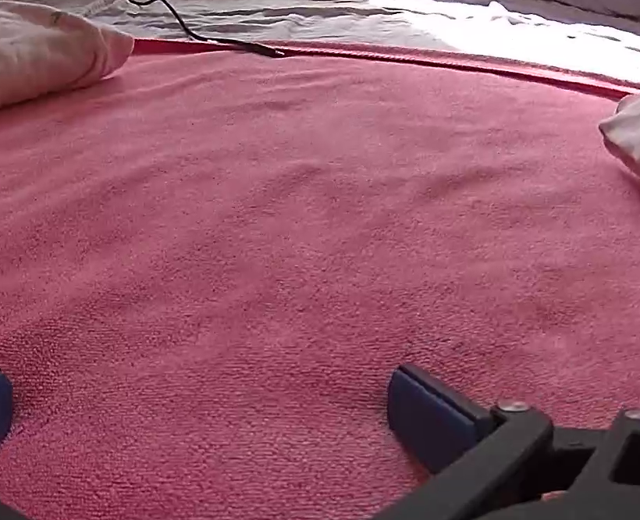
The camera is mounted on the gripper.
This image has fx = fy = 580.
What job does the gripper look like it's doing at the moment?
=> No clear task is under way, as the open gripper is just hovering over a soft cloth with nothing held in it.
Work out how far the pink blanket @ (200, 237) is from the spot at pixel (13, 43). Report lengths in cm.
=> 22.4cm
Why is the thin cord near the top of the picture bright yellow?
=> The cord isn't yellow; it's black.
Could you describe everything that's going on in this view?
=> A textured pink cloth, like a towel or blanket, fills most of the view, with pale bunched fabric at its left and right edges. Beyond its far edge lies rumpled whitish fabric, partly in bright light, with a thin dark cord trailing over it. Parts of a dark gripper with blue-padded tips reach in from the bottom.
